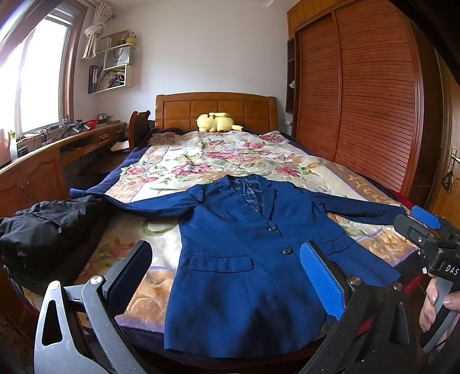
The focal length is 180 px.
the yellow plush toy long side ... 366 mm
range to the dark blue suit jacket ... 263 mm
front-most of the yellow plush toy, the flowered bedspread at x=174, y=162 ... the flowered bedspread
